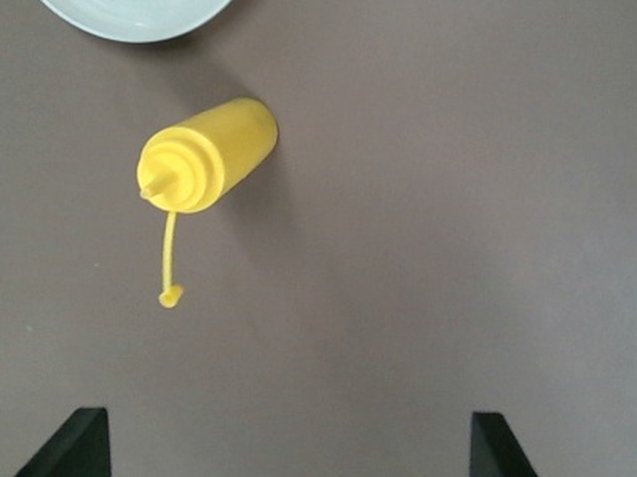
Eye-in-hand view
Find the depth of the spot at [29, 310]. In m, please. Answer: 0.549
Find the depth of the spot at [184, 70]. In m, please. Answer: 0.453
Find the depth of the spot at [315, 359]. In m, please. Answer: 0.516
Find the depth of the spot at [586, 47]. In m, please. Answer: 0.401
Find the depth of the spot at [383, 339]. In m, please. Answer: 0.499
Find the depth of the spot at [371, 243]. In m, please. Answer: 0.472
